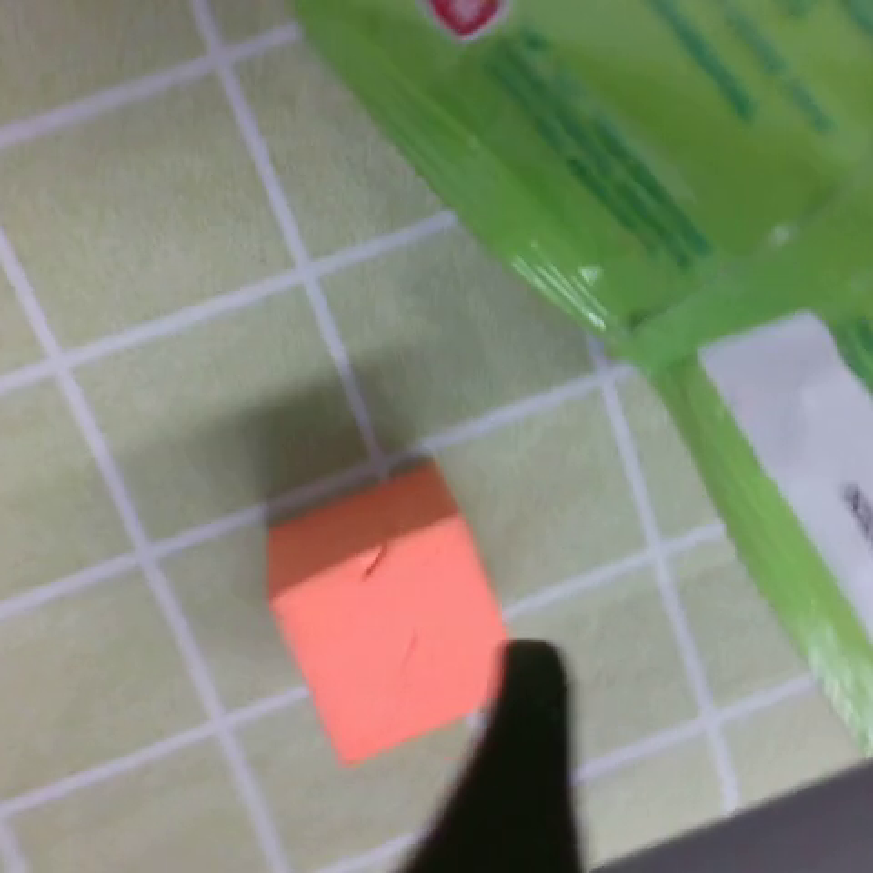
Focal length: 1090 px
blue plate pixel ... Not in the image
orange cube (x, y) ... (386, 628)
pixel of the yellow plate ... Not in view
